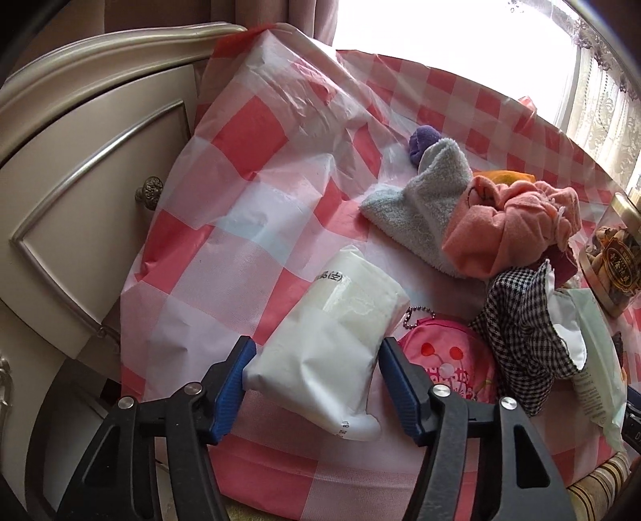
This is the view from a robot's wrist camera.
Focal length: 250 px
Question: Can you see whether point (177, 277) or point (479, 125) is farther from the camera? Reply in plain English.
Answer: That's point (479, 125).

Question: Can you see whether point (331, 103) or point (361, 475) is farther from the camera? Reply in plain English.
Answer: That's point (331, 103).

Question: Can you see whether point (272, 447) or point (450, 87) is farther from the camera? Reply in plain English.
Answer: That's point (450, 87).

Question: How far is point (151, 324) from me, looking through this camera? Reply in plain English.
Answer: Depth: 4.6 inches.

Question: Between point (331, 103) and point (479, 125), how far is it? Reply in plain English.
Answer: 14.6 inches

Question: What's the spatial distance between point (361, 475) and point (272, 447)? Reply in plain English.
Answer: About 1.9 inches.

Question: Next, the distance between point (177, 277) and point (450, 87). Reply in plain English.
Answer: 21.7 inches or so.

